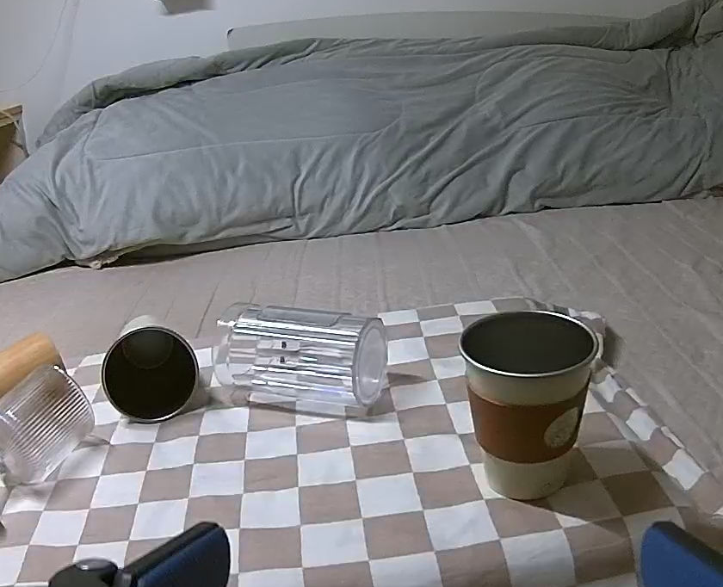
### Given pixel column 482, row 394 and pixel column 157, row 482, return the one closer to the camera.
pixel column 482, row 394

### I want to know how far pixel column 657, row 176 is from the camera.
47.5 in

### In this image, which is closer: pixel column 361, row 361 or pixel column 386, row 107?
pixel column 361, row 361

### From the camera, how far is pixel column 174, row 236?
46.1 in

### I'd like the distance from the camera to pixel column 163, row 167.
46.5 in

